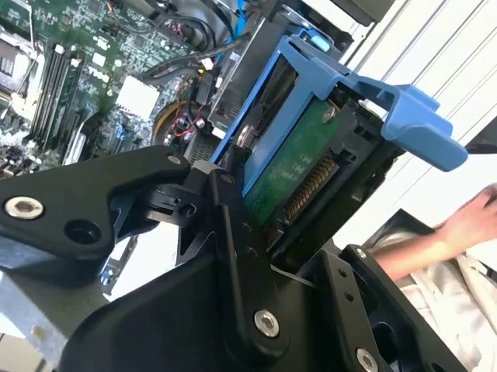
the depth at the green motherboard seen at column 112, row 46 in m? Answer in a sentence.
The depth is 0.380 m.
